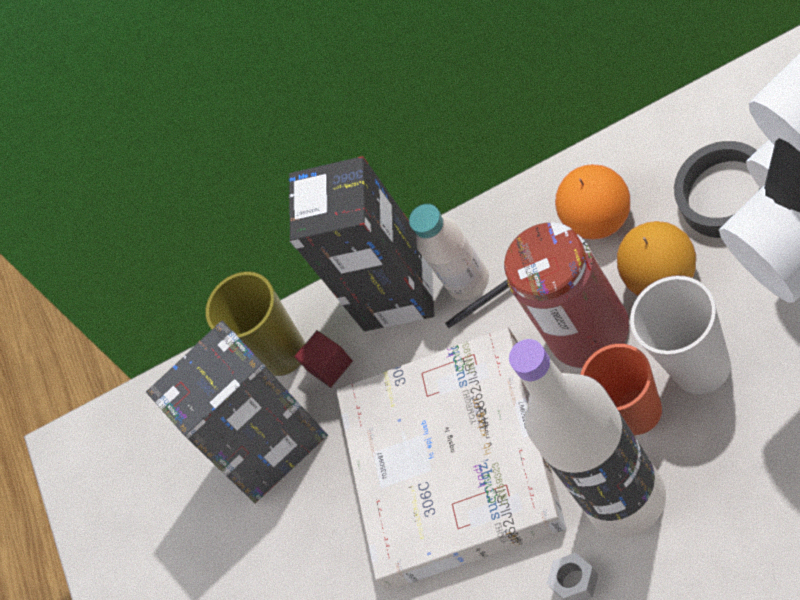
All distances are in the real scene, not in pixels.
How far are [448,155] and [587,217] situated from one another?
0.636m

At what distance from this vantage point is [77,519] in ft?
7.574

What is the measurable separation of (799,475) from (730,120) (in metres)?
0.390

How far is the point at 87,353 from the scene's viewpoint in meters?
3.453

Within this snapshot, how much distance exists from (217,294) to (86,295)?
0.579 metres

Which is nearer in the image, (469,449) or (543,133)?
(469,449)

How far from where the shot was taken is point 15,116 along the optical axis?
250.2cm

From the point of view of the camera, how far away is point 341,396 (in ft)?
7.310

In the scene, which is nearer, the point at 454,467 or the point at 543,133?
the point at 454,467

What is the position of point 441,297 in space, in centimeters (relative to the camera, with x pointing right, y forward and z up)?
(4.1, 227.7, 0.2)

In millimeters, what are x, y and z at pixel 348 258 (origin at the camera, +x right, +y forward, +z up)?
(-49, 2165, 39)

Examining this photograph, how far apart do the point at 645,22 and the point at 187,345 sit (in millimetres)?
714

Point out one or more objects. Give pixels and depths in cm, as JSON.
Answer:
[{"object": "nut", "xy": [567, 567], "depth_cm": 208.0}, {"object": "box", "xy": [360, 244], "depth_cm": 214.4}]

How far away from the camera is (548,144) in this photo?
2.861 metres

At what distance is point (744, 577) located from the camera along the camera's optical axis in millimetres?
2028

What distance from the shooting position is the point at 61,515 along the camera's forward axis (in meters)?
2.318

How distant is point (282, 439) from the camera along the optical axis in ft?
7.236
